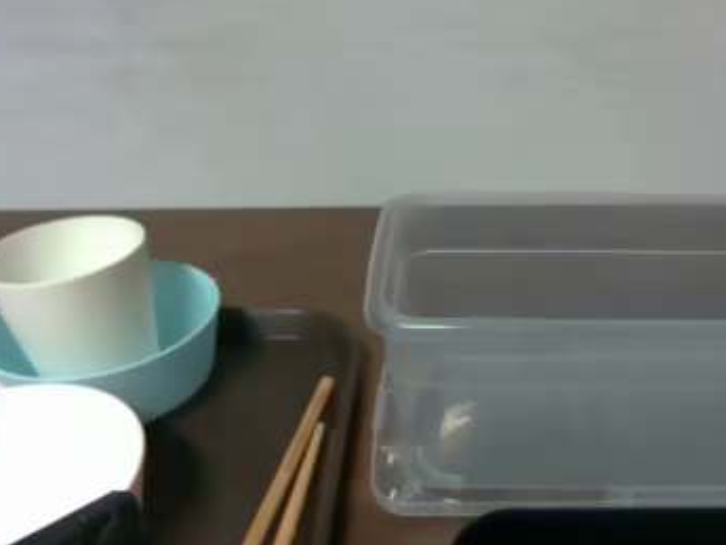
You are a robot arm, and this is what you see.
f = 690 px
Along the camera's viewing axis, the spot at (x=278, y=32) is 0.56m out.
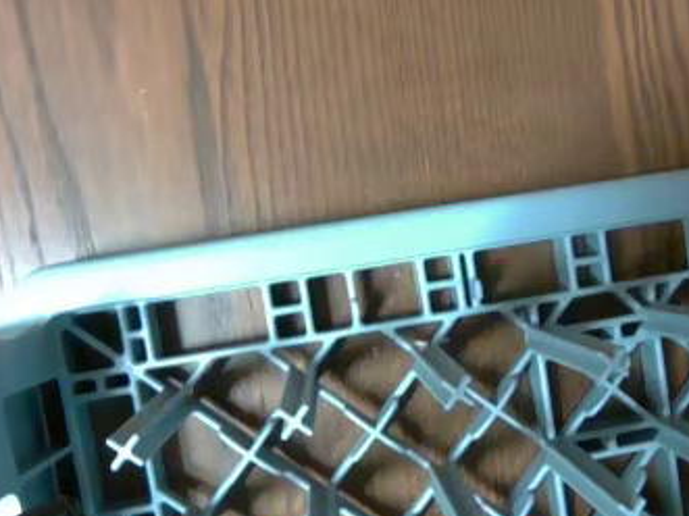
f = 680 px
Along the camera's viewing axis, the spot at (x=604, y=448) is 0.30m out.
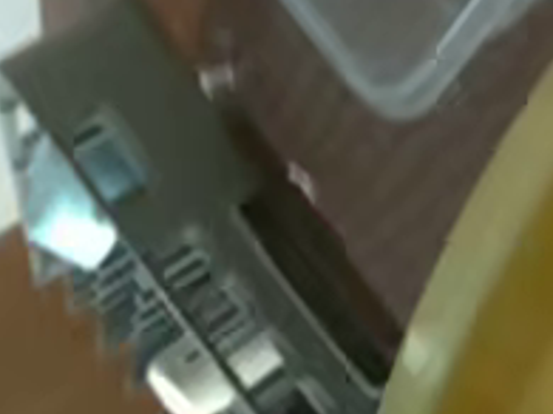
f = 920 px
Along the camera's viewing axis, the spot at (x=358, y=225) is 0.52m out.
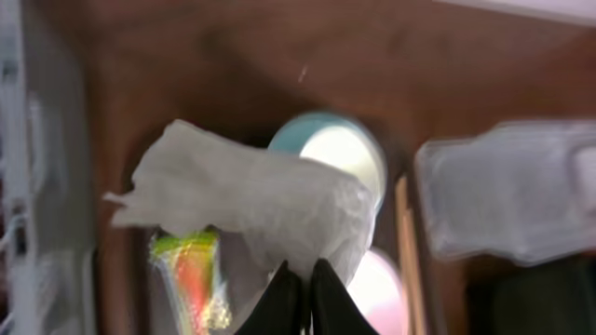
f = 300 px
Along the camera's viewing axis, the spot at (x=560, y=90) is 0.51m out.
